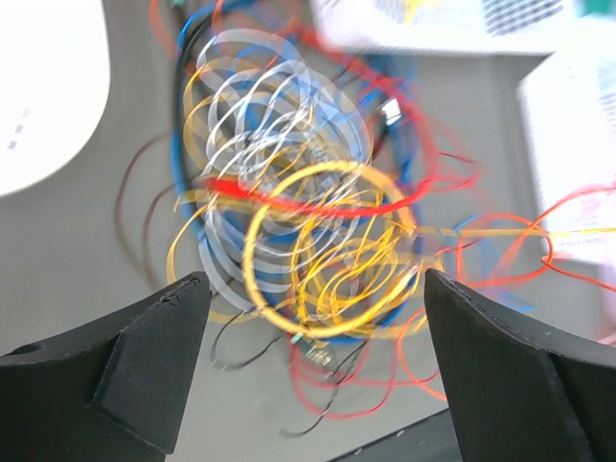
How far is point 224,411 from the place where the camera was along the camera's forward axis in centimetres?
30.1

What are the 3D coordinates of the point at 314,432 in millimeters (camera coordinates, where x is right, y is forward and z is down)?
(1, 338, 182)

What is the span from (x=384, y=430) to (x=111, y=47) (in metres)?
0.422

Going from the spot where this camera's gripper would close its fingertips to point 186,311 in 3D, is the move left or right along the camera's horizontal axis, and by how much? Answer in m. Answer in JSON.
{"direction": "left", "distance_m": 0.043}

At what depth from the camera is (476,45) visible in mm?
359

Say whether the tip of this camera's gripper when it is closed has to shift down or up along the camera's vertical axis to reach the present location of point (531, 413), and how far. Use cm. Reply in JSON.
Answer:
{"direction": "down", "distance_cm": 1.7}

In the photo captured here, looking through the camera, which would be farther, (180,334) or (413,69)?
(413,69)

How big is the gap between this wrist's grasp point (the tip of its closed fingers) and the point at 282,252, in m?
0.189

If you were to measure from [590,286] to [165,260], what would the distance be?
2.174 ft

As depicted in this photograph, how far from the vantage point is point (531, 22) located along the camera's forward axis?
1.560 feet

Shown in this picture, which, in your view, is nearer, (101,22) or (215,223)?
(101,22)

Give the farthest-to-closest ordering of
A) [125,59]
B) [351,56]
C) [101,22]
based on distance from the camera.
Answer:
[351,56] > [125,59] > [101,22]

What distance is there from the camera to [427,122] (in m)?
0.462

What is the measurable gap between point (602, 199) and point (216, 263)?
1.557 feet

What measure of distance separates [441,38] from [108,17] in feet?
0.910

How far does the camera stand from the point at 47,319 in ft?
0.820

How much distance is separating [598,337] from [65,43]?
2.598 feet

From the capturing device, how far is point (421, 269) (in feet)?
1.402

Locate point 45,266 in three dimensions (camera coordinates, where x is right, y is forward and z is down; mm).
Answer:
(-182, 253, 23)

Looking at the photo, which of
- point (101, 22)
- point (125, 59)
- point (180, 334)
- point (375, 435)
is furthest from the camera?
point (375, 435)

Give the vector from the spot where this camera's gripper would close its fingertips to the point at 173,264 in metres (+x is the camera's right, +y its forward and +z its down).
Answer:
(-0.110, 0.145, 0.006)

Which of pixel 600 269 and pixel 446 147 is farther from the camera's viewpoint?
pixel 600 269

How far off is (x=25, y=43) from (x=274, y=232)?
0.735 feet

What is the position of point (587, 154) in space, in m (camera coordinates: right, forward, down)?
(0.354, 0.479, -0.099)

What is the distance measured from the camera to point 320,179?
0.365 metres

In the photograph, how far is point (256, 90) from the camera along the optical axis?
0.343 m

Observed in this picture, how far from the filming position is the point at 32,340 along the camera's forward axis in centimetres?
24.5
